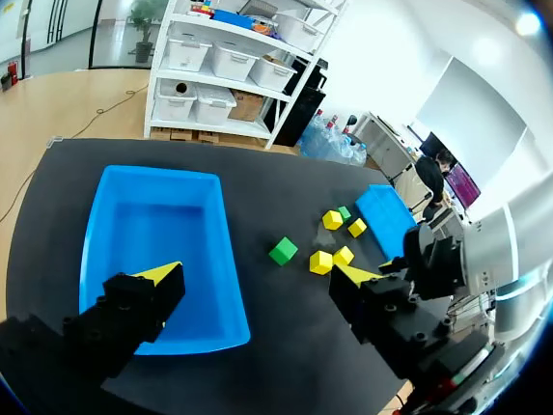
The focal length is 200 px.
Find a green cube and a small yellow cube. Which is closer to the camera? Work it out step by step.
Green cube: at (284, 250), depth ≈ 30.5 cm
Small yellow cube: at (357, 228), depth ≈ 42.8 cm
Compare the depths: 30.5 < 42.8
Closer: green cube
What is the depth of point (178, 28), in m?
1.159
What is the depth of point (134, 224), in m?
0.258
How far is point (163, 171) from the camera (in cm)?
26.1
